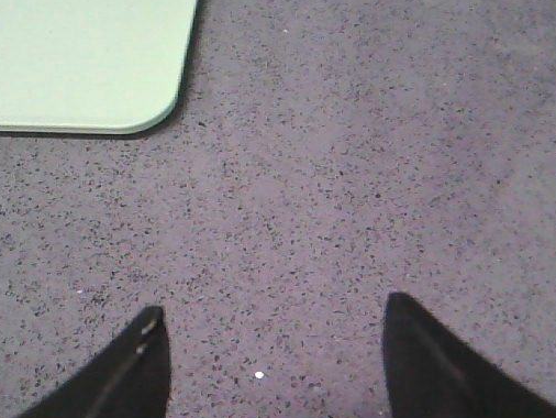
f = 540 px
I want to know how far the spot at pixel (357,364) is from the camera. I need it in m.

0.267 meters

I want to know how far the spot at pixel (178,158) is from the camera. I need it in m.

0.341 meters

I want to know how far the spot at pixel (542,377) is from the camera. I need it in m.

0.263 meters

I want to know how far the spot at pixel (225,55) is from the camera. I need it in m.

0.398 meters

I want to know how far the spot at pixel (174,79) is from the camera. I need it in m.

0.367 meters

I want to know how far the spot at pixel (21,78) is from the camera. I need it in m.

0.380 meters

